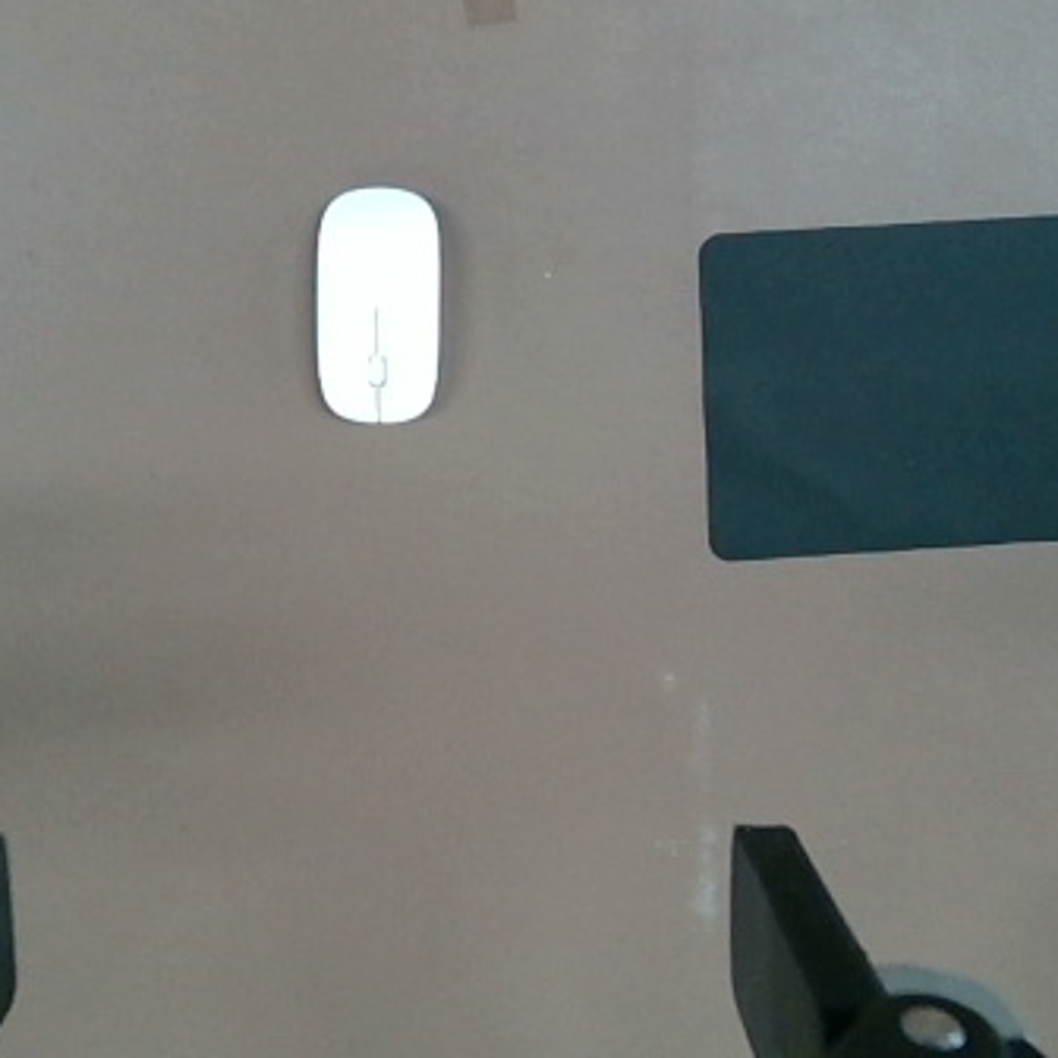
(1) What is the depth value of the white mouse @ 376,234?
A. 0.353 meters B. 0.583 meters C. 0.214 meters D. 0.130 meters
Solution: B
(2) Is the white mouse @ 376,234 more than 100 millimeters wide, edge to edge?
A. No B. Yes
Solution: A
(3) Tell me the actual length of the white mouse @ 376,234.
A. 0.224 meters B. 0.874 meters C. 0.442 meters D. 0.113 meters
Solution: D
